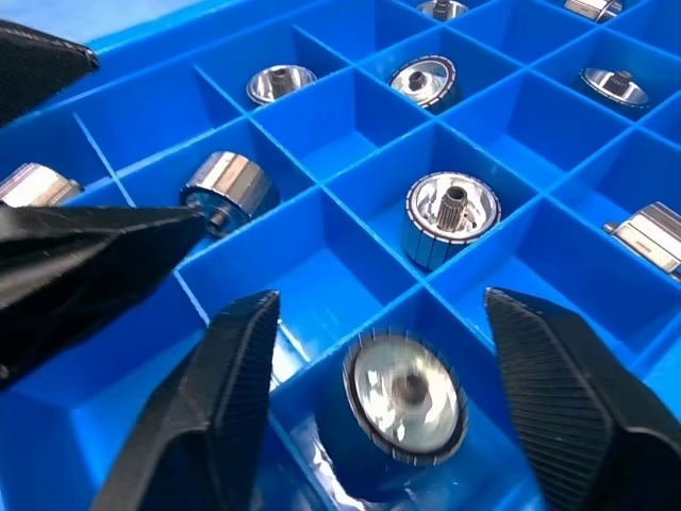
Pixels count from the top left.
[INFO] can see the shiny ribbed metal roller: Yes.
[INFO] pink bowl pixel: Can't see any pink bowl.
